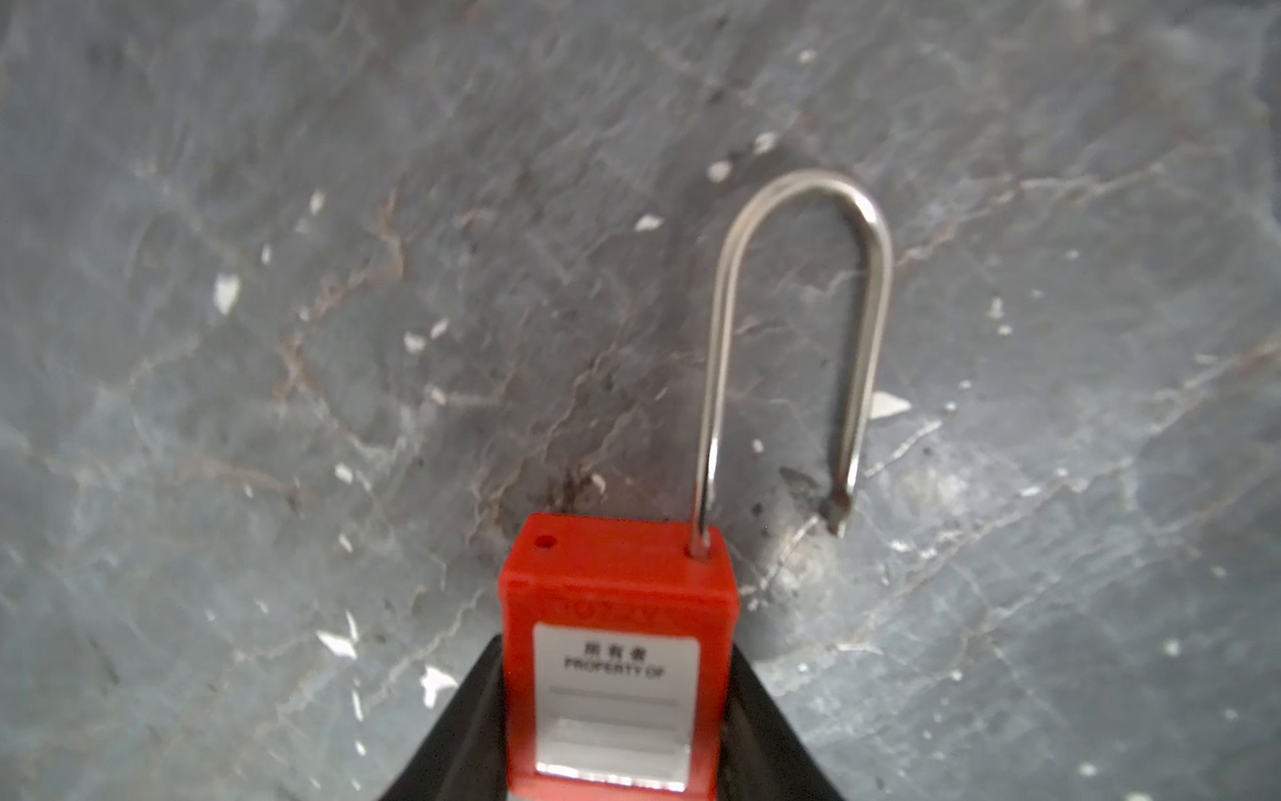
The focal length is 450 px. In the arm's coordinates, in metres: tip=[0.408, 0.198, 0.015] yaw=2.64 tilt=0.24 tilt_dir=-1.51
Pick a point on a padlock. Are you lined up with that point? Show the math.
Padlock: pixel (616, 593)
Going straight down, the gripper lands at: (607, 658)
Error right in the picture ≈ 0.003 m
Error up in the picture ≈ 0.029 m
Picture right, in the arm's axes = (cos(yaw), sin(yaw)) = (cos(2.64), sin(2.64)) = (-0.877, 0.481)
Picture up, in the arm's axes = (-sin(yaw), cos(yaw)) = (-0.481, -0.877)
Move = error right × picture right + error up × picture up = 0.003 × (-0.877, 0.481) + 0.029 × (-0.481, -0.877) = (-0.017, -0.024) m
New position = tip + move = (0.408, 0.198) + (-0.017, -0.024) = (0.391, 0.174) m
Distance to move = √((-0.017)² + (-0.024)²) = 0.029 m
Lined up (within 0.02 m)? 0.029 ≥ 0.02, so no
